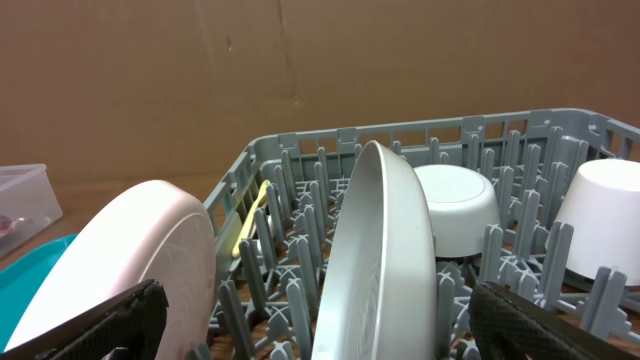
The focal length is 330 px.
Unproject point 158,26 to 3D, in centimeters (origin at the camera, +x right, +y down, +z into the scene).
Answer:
(-28.3, -27.2, 57.5)

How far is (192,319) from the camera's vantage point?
0.617 feet

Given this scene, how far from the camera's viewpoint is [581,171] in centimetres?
27.0

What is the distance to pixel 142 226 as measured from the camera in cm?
13.3

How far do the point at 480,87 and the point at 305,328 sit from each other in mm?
496

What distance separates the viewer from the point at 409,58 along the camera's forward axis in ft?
1.784

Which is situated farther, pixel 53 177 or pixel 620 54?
pixel 53 177

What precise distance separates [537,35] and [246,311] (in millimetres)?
580

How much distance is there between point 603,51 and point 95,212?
2.945 feet

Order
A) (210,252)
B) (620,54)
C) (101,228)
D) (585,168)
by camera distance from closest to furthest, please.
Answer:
1. (101,228)
2. (210,252)
3. (585,168)
4. (620,54)

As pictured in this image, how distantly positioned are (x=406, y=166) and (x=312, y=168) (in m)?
0.392

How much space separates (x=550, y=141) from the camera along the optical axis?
18.61 inches

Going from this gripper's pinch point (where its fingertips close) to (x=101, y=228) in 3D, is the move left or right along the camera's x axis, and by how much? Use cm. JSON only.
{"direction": "left", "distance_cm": 8.3}

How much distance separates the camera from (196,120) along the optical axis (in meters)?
0.642

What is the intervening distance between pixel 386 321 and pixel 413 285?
0.014 metres

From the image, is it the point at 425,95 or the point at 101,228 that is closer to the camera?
the point at 101,228

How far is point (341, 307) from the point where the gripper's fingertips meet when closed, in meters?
0.154

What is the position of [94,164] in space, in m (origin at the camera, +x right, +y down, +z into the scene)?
(-0.500, -0.032, 0.722)

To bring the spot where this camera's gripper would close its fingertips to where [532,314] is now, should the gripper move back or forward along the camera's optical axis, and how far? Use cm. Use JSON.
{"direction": "back", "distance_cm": 2.5}

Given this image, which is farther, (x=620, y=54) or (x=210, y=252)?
(x=620, y=54)

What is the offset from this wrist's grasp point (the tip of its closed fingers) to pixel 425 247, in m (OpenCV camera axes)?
(0.036, -0.012, 0.011)

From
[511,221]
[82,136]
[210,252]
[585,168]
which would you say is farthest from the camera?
[82,136]

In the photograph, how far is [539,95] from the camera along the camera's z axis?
0.540 metres

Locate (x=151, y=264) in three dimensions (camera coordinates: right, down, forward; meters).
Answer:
(-0.066, 0.034, 0.129)

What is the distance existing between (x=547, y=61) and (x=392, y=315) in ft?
1.961

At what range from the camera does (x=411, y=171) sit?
140 millimetres

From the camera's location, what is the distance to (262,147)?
51.5 cm
